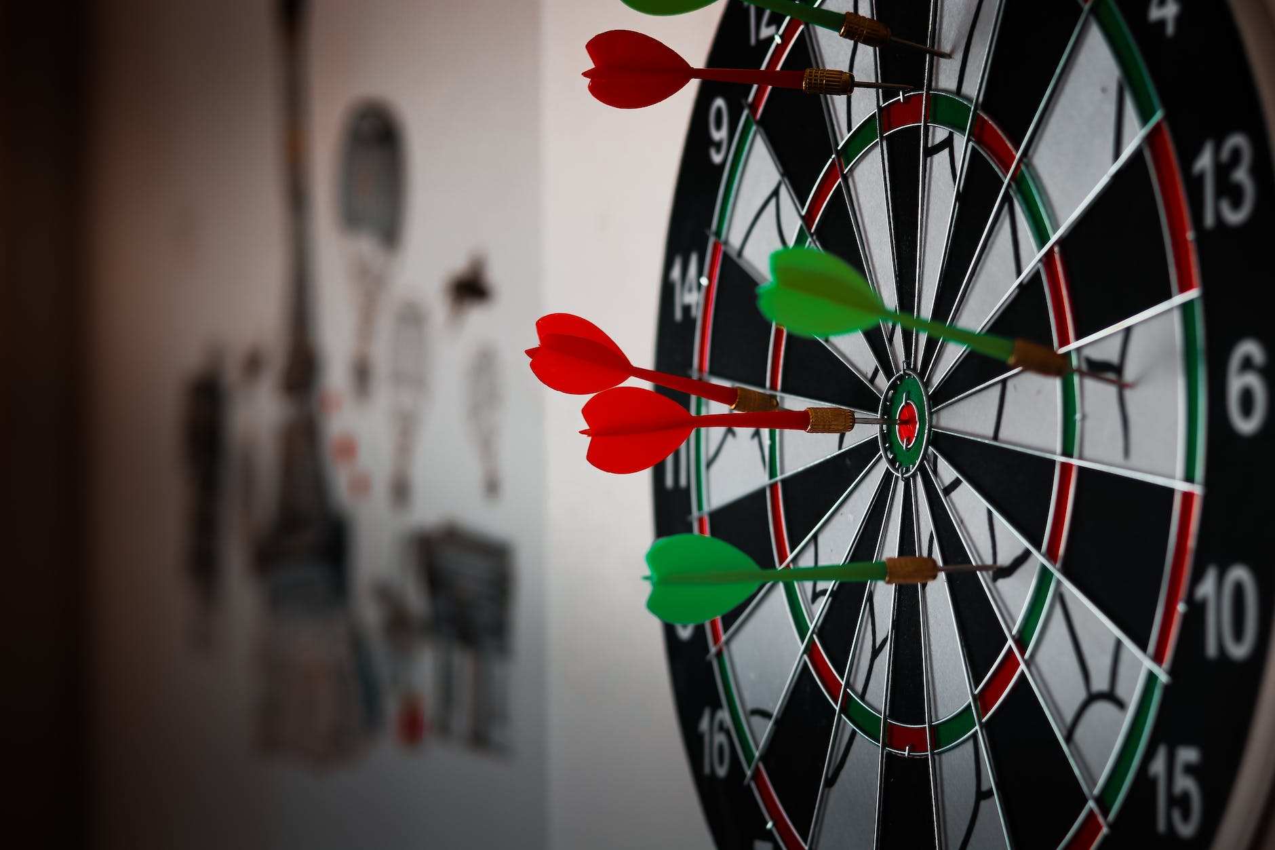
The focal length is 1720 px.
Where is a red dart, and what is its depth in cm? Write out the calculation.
Pixel: (669, 73)
Edge pixels: (586, 70), (905, 85)
Span in the image = sqrt((905 - 586)**2 + (85 - 70)**2) = 319 px
True span ~ 10.2 cm
Distance from the camera = focal length * true span / span in the image = 1720 * 10.2 / 319 = 55.0 cm
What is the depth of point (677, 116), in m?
0.68
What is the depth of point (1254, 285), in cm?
44.0
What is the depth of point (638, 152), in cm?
71.3
